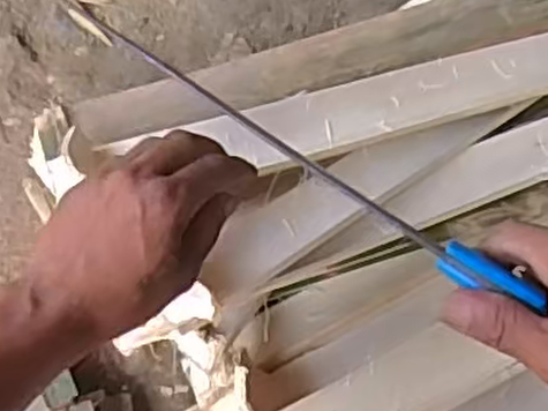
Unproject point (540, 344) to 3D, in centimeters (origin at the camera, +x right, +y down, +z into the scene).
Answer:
(11.3, 5.8, 34.8)

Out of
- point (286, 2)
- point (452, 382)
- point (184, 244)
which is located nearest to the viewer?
point (184, 244)

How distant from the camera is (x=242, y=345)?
2.085 ft

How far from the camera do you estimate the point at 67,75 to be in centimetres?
77.4

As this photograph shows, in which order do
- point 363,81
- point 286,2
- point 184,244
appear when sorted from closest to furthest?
1. point 184,244
2. point 363,81
3. point 286,2

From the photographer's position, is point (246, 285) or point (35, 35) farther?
point (35, 35)

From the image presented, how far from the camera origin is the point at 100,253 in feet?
1.40

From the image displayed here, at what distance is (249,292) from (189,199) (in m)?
0.16

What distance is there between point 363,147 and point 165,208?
240 mm

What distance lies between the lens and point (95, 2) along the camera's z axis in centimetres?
80.1

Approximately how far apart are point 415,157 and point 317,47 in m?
0.12

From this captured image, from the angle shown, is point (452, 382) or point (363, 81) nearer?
point (452, 382)

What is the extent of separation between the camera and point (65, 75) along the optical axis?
774 mm

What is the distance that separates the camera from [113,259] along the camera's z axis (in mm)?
424

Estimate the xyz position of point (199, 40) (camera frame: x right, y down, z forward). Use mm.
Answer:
(-71, -156, 773)

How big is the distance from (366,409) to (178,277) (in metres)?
0.20

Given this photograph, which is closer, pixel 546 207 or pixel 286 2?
pixel 546 207

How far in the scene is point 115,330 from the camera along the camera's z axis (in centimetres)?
42.3

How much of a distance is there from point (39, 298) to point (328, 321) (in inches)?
12.01

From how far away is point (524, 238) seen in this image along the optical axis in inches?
14.85

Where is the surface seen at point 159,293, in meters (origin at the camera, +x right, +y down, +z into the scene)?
(-0.060, 0.046, 0.443)

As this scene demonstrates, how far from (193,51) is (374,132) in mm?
230

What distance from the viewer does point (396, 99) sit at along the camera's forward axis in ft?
2.10
